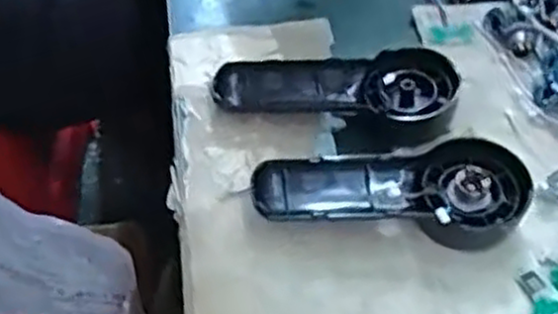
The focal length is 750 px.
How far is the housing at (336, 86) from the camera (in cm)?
47.8
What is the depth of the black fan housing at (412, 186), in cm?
42.9
